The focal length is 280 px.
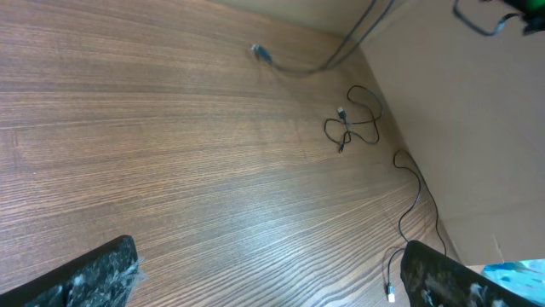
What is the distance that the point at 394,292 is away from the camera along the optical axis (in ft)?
1.895

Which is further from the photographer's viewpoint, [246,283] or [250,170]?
[250,170]

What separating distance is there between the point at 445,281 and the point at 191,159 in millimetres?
385

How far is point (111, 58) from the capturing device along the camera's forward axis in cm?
40.3

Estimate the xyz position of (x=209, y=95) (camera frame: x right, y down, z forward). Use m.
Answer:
(-0.112, -0.102, 0.485)

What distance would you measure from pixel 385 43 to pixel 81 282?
1.028 meters

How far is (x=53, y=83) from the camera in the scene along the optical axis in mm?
344

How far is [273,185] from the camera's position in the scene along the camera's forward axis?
493 mm

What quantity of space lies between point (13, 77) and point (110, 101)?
0.101m

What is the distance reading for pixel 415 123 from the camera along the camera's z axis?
0.866 metres

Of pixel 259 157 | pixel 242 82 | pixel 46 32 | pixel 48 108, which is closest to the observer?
pixel 48 108

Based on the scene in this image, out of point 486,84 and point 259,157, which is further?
point 486,84

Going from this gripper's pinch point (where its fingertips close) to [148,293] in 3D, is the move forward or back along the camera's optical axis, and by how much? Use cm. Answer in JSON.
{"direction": "forward", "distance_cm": 22.4}

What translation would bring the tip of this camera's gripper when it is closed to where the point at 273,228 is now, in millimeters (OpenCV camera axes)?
(2, 90, 363)

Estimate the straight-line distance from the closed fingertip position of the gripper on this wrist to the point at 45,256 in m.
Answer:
0.304

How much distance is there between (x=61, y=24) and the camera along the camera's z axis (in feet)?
1.241

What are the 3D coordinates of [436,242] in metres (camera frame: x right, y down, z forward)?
(0.454, 0.245, 0.761)

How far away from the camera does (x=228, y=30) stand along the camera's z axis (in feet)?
1.908

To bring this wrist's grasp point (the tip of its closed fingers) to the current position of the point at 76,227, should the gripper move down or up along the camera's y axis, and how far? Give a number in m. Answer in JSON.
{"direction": "down", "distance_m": 0.047}

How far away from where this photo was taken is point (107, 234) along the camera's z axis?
0.318 metres

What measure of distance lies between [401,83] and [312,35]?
1.110 ft

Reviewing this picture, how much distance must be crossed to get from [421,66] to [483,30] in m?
0.165

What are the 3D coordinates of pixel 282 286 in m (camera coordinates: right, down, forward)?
(0.014, 0.204, 0.427)

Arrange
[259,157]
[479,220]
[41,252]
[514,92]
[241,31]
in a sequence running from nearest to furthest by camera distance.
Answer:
1. [41,252]
2. [259,157]
3. [241,31]
4. [514,92]
5. [479,220]

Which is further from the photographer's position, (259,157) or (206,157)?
(259,157)

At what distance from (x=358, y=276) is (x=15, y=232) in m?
0.522

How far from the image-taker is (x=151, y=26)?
1.532ft
